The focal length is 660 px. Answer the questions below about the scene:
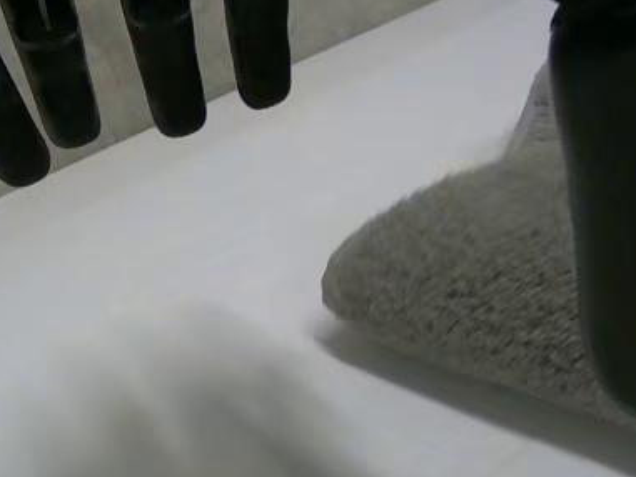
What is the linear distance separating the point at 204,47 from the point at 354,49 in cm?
16.4

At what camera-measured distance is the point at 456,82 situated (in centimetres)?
56.4

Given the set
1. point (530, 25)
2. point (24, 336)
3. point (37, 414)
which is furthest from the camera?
point (530, 25)

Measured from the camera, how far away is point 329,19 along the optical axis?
29.64 inches

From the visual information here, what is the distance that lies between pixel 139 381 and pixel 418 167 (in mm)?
232

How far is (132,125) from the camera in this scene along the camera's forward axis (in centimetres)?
64.1

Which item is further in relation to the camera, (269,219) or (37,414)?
(269,219)

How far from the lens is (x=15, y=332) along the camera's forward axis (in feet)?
1.174

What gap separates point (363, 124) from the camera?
1.733 ft

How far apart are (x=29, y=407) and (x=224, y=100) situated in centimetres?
43.4

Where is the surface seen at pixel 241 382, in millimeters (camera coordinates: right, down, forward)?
(-34, 64, 284)

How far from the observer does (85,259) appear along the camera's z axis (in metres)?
0.422

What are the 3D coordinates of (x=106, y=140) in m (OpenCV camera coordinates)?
(-0.205, -0.094, 0.627)

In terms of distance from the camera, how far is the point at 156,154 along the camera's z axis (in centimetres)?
57.7

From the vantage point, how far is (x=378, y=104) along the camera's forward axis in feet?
1.845

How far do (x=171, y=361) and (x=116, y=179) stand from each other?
11.05 inches

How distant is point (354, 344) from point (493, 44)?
43.3 centimetres

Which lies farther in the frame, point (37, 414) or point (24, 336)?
point (24, 336)

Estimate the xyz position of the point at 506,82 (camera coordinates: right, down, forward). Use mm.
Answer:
(147, -122, 542)

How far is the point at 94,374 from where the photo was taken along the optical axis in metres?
0.308

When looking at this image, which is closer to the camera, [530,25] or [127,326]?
[127,326]

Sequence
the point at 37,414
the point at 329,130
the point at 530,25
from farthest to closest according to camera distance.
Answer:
the point at 530,25 → the point at 329,130 → the point at 37,414

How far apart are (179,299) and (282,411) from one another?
116 mm
